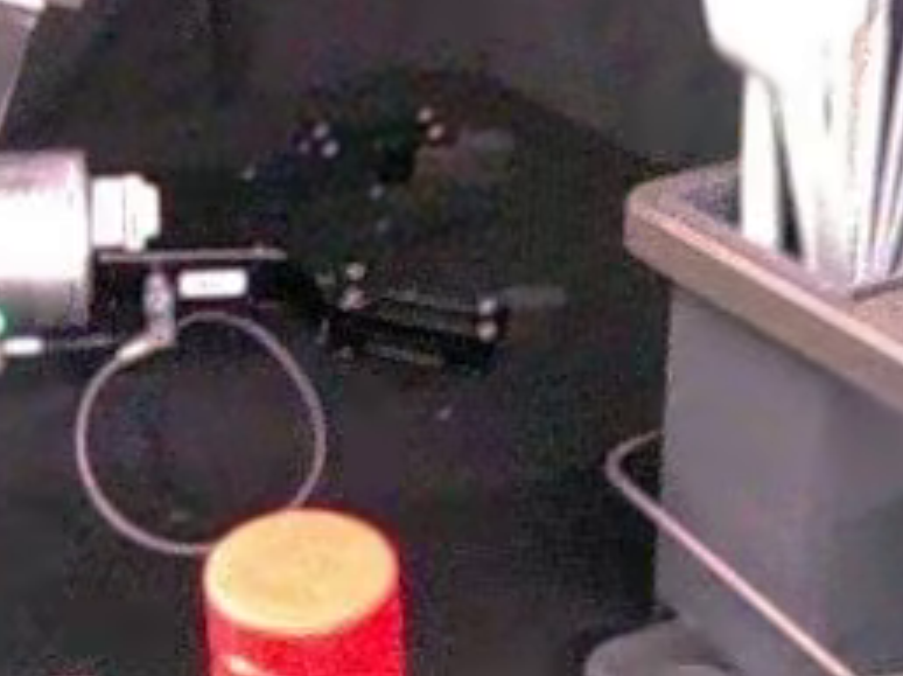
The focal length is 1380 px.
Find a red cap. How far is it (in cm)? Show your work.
Pixel: (299, 590)
Endpoints: (207, 639), (399, 625)
Span in the image = sqrt((399 - 207)^2 + (639 - 625)^2) = 193 px
True span: about 2.9 cm
Distance from the camera = focal length * true span / span in the image = 1380 * 2.9 / 193 = 20.7 cm
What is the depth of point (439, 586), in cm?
46.0
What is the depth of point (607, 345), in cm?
59.1
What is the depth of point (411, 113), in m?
0.491
